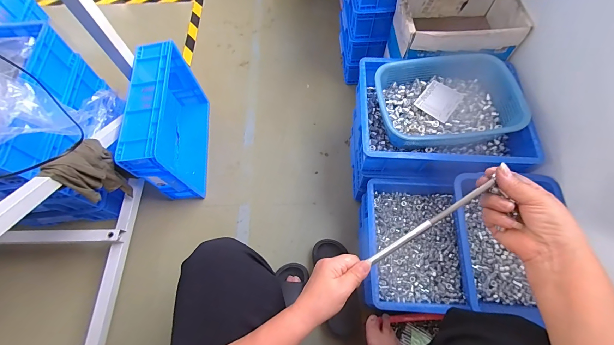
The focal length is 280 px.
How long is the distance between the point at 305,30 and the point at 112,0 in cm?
90.0

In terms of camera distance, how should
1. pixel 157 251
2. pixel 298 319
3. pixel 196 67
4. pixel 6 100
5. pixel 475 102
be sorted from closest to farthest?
pixel 298 319
pixel 6 100
pixel 475 102
pixel 157 251
pixel 196 67

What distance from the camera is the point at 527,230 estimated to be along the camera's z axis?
0.324 meters

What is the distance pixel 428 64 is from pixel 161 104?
707 mm

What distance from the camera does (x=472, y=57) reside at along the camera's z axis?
743 millimetres

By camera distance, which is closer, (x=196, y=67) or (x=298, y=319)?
(x=298, y=319)

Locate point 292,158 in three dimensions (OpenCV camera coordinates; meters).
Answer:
(-0.050, -0.049, 0.977)

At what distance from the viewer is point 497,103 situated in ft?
2.401

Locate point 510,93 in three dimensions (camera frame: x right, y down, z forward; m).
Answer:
(0.501, -0.195, 0.690)

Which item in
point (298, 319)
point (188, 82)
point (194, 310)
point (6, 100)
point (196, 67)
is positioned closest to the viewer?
point (298, 319)

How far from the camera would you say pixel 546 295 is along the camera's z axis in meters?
0.300

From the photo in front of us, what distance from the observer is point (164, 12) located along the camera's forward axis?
127.4cm

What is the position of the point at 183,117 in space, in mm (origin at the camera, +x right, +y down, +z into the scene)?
(-450, -198, 1017)

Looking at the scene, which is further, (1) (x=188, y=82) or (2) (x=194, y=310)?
(1) (x=188, y=82)

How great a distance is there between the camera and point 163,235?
84.4 cm

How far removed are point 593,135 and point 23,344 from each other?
1.435m

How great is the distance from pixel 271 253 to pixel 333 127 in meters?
0.496

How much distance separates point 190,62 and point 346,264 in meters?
1.111

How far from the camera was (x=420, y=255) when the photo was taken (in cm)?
68.8

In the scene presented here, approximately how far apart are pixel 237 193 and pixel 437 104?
66.2cm

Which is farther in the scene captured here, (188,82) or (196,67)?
(196,67)

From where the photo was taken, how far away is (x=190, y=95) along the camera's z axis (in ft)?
3.247

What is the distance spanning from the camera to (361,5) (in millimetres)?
836
